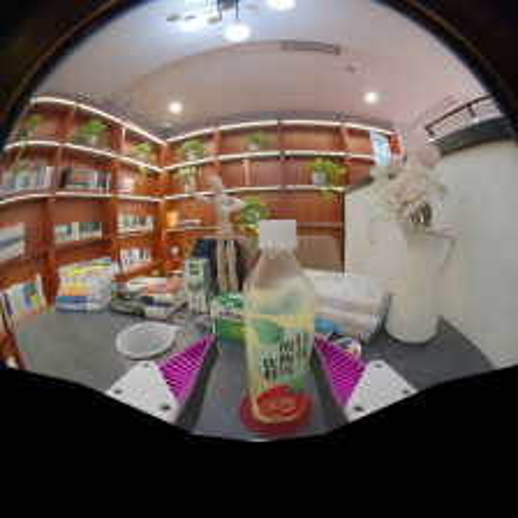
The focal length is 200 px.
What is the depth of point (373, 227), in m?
0.816
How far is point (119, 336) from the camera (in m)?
0.187
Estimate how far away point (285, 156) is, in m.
2.257
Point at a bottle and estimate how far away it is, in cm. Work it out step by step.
Location: (278, 299)
Opposite edges: (246, 321), (313, 321)
Size in the image = 313 − 246 = 67 px
True size ≈ 4.3 cm
Distance = focal length × true size / size in the image = 200 × 4.3 / 67 = 12.8 cm
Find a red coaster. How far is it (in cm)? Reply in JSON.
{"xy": [246, 408], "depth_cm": 19.6}
